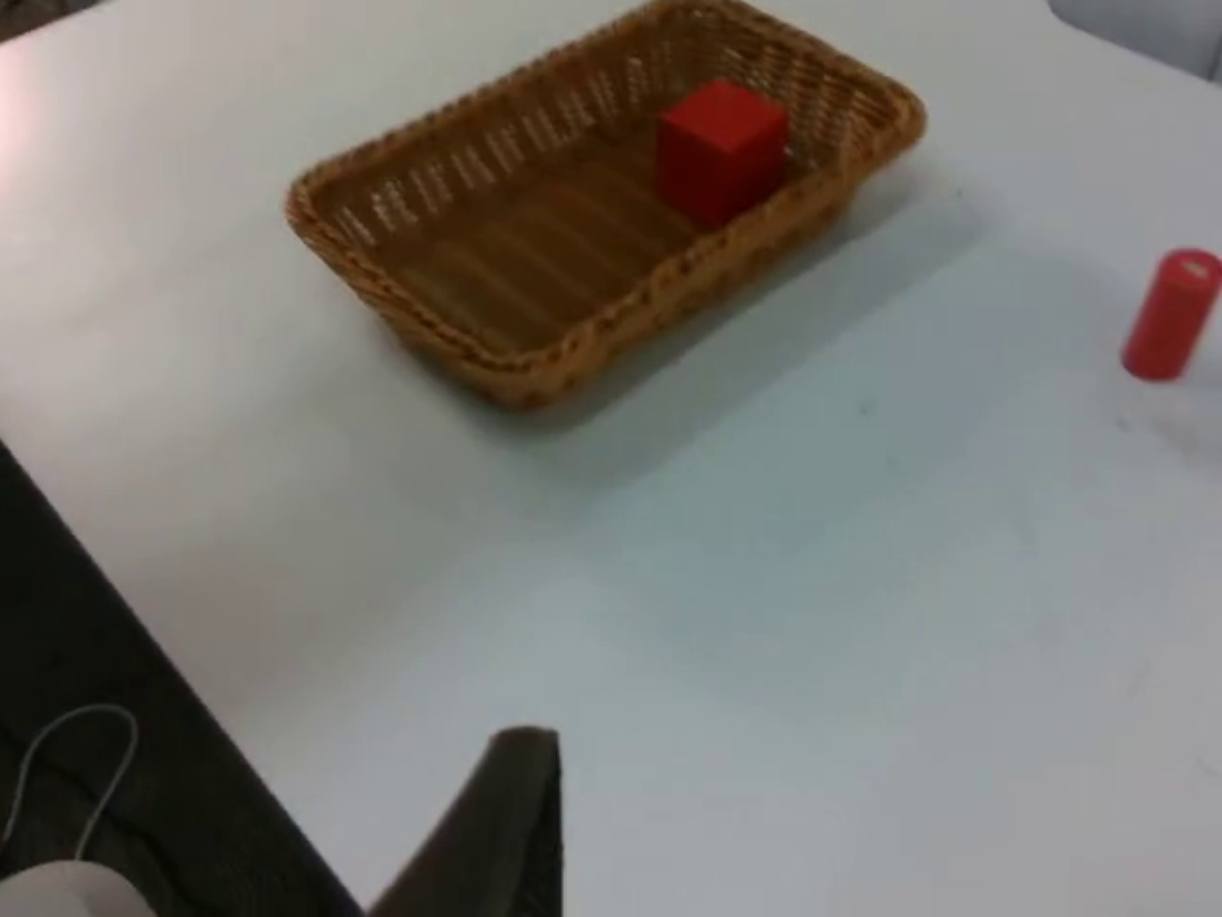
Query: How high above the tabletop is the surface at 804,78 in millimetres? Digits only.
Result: 50
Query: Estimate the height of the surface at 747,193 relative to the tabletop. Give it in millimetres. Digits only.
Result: 35
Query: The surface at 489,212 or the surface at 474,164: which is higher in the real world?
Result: surface at 474,164
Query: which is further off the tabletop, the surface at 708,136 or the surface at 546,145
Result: surface at 708,136
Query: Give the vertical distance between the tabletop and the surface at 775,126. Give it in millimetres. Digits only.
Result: 63
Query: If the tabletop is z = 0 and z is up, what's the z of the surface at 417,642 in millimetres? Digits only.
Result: 0
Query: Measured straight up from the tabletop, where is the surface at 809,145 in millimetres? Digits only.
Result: 20
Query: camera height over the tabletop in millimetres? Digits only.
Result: 400
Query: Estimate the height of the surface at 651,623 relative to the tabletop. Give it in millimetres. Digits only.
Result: 0
